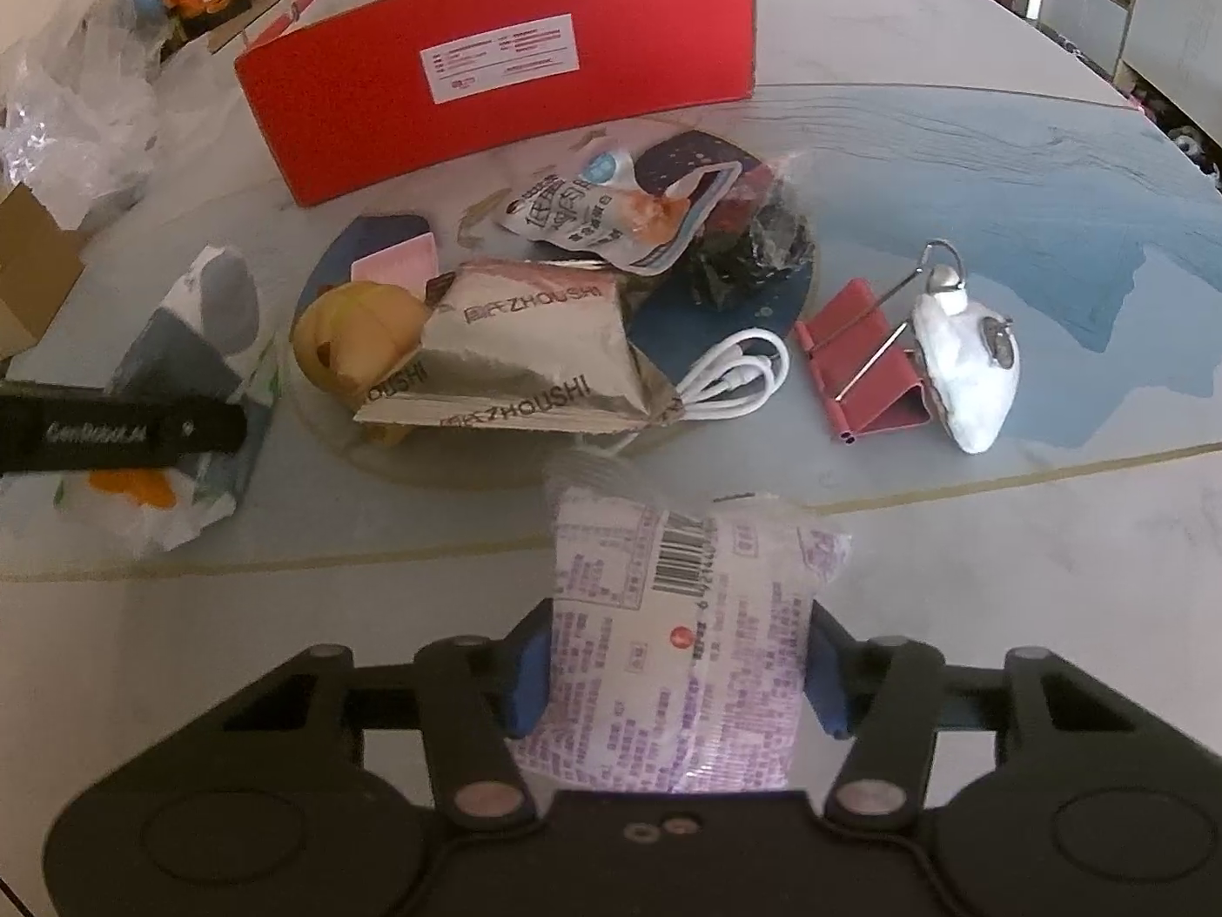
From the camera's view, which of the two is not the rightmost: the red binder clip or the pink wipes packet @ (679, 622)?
the pink wipes packet
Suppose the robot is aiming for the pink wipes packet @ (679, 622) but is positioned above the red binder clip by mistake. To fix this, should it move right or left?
left
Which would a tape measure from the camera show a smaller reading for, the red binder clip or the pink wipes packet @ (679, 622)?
the pink wipes packet
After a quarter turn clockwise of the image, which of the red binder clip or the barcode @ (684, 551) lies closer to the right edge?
the red binder clip
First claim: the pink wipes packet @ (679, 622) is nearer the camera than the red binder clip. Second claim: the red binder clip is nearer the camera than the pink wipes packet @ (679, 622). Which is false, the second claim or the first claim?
the second claim
